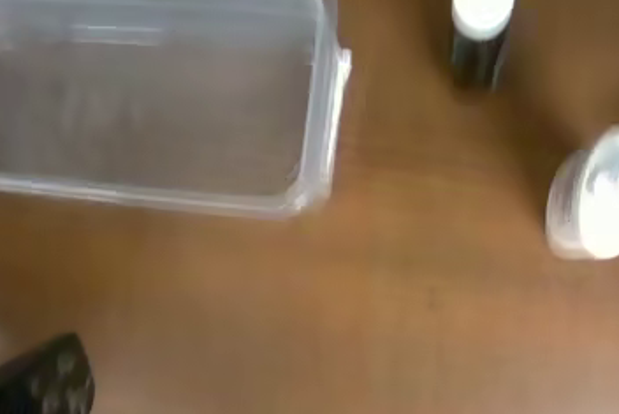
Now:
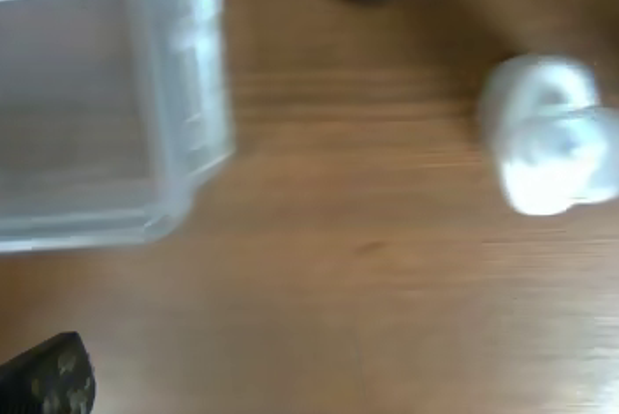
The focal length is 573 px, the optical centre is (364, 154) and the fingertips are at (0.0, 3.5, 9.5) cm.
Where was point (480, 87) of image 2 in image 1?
[549, 179]
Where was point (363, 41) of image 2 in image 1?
[457, 128]
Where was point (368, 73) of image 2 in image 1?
[458, 153]
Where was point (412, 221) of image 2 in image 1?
[472, 283]
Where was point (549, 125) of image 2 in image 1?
out of view
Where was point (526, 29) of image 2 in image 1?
[594, 131]
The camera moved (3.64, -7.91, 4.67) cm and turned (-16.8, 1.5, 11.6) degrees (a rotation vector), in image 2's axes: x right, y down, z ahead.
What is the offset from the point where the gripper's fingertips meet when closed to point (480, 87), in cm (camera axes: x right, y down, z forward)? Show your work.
In image 1: (549, 179)
Lens distortion: small
Corrected for the turn = (549, 179) rotated by (16.8, -1.5, -11.6) degrees = (524, -29)
Shift in y = -29 - 87 = -116 px
Pixels from centre = -29 - 154 = -183 px
Depth = (focal length * move down - pixels from centre * move ahead) / shift = (573 * (-7.91) - (-183) * 4.67) / (-116) = (-4532.43 - (-854.61)) / (-116) = -3677.82 / (-116) = 31.7 cm
Right of the camera = (x - centre x) * depth / focal length = (480 - 364) * 31.7 / 573 = 6.4 cm
Down from the camera = (y - centre y) * depth / focal length = (87 - 154) * 31.7 / 573 = -3.7 cm
Offset = (right, down, depth) - fingertips = (6.4, -3.7, 31.7) - (0.0, 3.5, 9.5) = (6.4, -7.2, 22.2) cm
Would closing now pinch that exact spot? no
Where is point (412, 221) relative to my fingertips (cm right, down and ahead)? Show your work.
In image 1: (472, 283)
Lens distortion: small
Corrected for the turn = (472, 283) rotated by (16.8, -1.5, -11.6) degrees = (461, 91)
Shift in y = 91 - 221 = -130 px
Pixels from centre = 91 - 154 = -63 px
Depth = (focal length * move down - pixels from centre * move ahead) / shift = (573 * (-7.91) - (-63) * 4.67) / (-130) = (-4532.43 - (-294.21)) / (-130) = -4238.22 / (-130) = 32.6 cm
Right of the camera = (x - centre x) * depth / focal length = (412 - 364) * 32.6 / 573 = 2.7 cm
Down from the camera = (y - centre y) * depth / focal length = (221 - 154) * 32.6 / 573 = 3.8 cm
Offset = (right, down, depth) - fingertips = (2.7, 3.8, 32.6) - (0.0, 3.5, 9.5) = (2.7, 0.3, 23.1) cm
Would closing now pinch that exact spot? no
